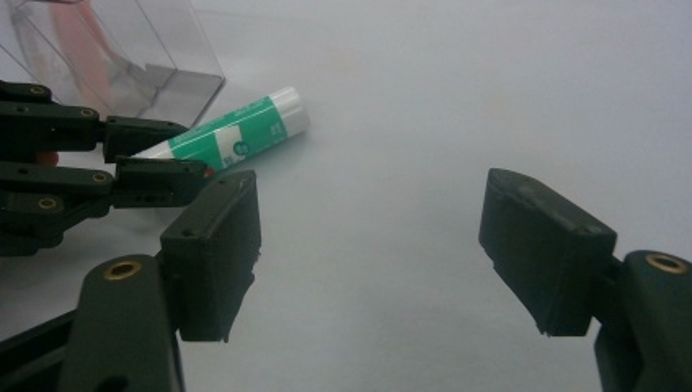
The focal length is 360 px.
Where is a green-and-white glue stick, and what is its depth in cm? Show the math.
Pixel: (255, 126)
Edges: (215, 120), (233, 162)
Size in the image = sqrt((233 - 215)**2 + (162 - 120)**2) = 46 px
Real size ~ 2.4 cm
Distance from the camera = focal length * real size / size in the image = 360 * 2.4 / 46 = 18.8 cm
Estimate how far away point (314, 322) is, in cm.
15.1
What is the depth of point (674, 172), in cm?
17.2
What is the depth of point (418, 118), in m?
0.207
